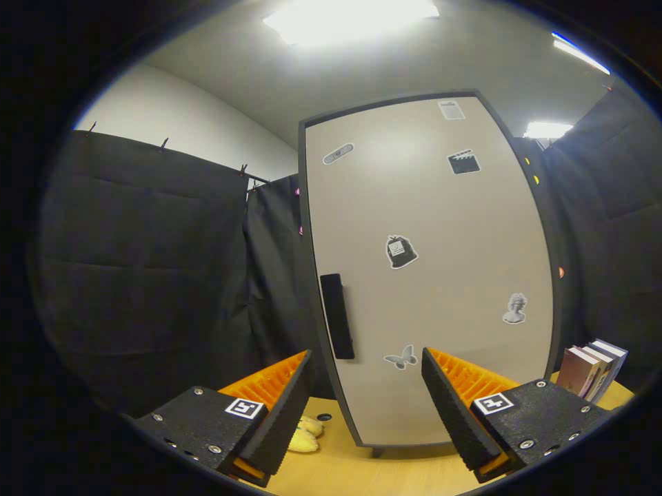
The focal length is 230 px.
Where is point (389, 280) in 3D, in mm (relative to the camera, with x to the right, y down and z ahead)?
(77, 49, 291)

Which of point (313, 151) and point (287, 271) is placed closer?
point (313, 151)

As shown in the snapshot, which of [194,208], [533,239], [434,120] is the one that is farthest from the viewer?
[194,208]

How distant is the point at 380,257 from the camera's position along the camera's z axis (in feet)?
0.981

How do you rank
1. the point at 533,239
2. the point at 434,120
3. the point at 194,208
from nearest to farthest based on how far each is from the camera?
the point at 533,239, the point at 434,120, the point at 194,208

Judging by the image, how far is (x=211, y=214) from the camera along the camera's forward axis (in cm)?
108.6

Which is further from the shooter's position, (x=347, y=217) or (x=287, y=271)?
(x=287, y=271)

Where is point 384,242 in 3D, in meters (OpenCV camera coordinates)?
(0.072, -0.009, 0.299)

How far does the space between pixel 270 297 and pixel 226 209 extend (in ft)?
2.047

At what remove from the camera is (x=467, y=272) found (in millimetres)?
250

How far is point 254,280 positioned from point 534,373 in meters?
1.248

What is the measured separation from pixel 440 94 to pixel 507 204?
26.4 centimetres

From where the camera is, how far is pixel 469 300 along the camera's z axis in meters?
0.244

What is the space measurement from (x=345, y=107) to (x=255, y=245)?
1035mm

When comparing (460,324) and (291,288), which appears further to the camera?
(291,288)

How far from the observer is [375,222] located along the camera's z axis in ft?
1.008

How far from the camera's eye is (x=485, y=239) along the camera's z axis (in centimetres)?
24.3

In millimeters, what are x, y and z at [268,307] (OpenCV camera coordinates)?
(-339, 353, 1129)

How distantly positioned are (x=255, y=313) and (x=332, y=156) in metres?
1.060

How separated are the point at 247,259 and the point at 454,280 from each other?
1.184 m

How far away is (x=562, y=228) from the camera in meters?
0.630

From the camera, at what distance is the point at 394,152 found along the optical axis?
30.6 cm

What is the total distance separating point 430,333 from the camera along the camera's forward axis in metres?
0.259
